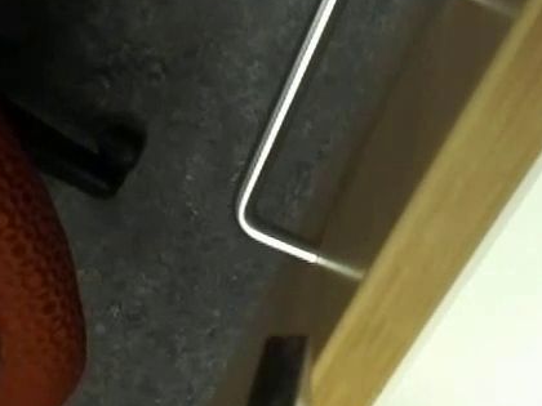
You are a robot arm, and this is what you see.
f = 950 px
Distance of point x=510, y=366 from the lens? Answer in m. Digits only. 0.378
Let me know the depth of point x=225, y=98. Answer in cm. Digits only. 115.3
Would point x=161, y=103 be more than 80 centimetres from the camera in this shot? Yes
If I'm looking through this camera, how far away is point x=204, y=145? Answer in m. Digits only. 1.198
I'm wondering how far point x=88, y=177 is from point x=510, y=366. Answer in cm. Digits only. 87.0
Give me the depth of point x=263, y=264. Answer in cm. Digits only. 128.4
